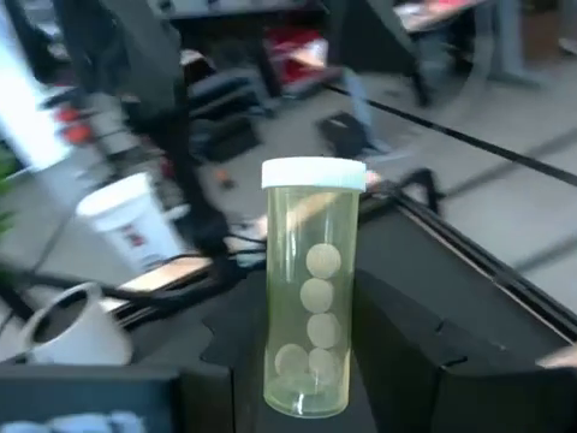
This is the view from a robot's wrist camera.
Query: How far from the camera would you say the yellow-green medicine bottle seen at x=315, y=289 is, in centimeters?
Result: 9.3
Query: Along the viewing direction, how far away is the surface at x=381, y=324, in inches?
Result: 3.1
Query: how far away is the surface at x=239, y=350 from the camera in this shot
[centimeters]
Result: 6.3
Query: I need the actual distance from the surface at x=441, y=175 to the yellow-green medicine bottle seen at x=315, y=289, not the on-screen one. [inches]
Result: 95.1
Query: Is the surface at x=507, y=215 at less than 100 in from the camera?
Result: yes
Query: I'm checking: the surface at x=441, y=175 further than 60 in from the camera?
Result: yes
